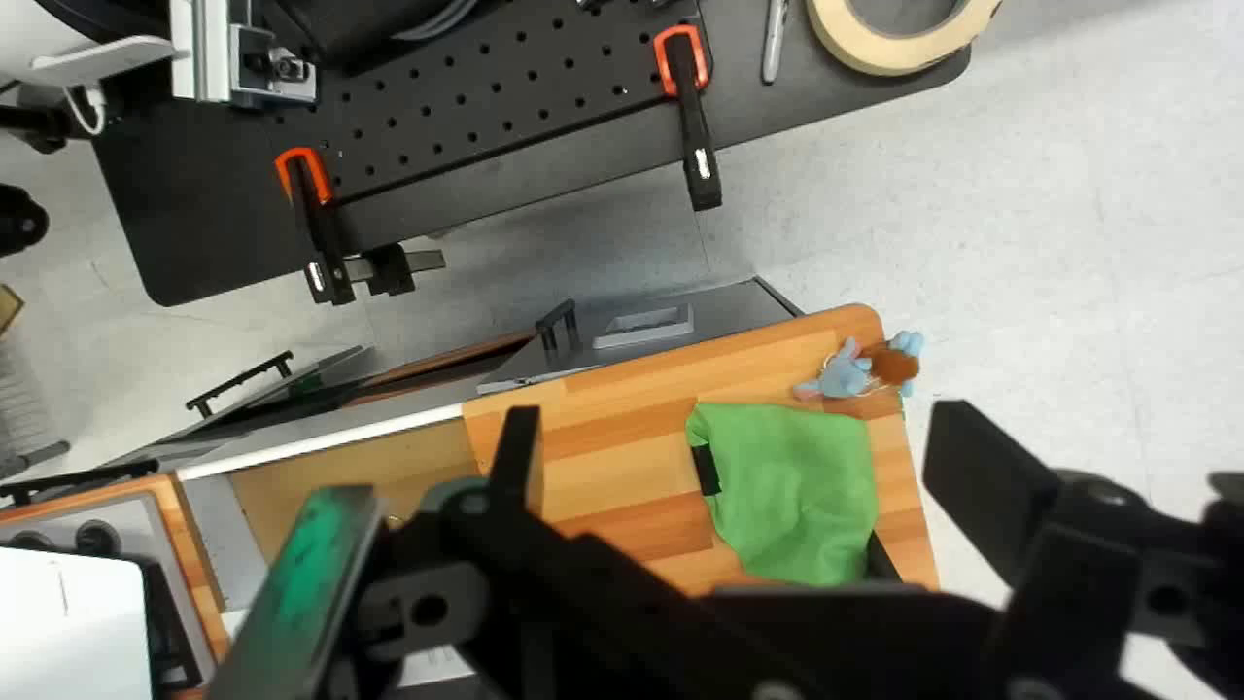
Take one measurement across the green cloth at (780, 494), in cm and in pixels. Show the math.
Physical size ≈ 13.7 cm
Endpoints: (719, 493), (875, 498)
Size in pixels = √((875 − 719)² + (498 − 493)²) = 156 px
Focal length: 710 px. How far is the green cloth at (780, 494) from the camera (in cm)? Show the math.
Distance = focal length × physical size ÷ size in pixels = 710 × 13.7 ÷ 156 = 62.4 cm
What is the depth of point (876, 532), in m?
0.642
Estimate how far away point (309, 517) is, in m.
0.105
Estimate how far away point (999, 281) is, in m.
1.191
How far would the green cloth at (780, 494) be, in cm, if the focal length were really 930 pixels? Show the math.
Distance = focal length × physical size ÷ size in pixels = 930 × 13.7 ÷ 156 = 81.7 cm
